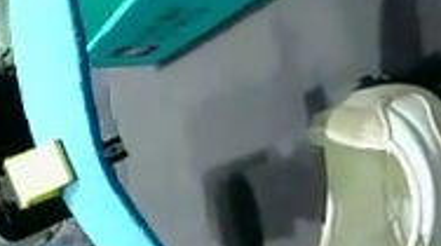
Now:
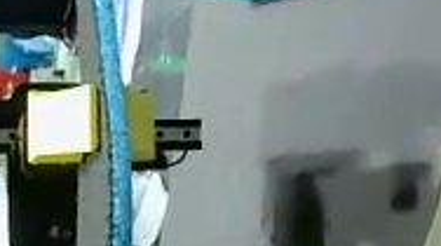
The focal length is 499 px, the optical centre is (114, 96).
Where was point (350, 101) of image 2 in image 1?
[255, 125]
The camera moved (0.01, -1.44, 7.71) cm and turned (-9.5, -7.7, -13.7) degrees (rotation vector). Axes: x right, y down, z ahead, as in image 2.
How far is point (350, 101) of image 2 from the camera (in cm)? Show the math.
Same point in image 1: (255, 125)
Lens distortion: too large to triangulate
Estimated depth ~ 44.0 cm
